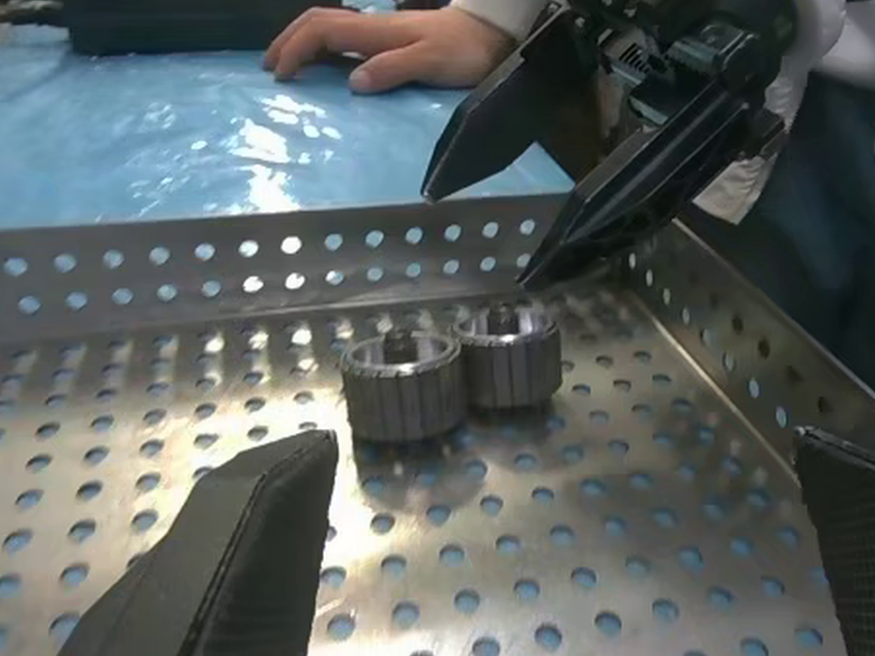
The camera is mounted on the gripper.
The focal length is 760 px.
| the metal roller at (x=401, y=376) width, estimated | 0.04 m |
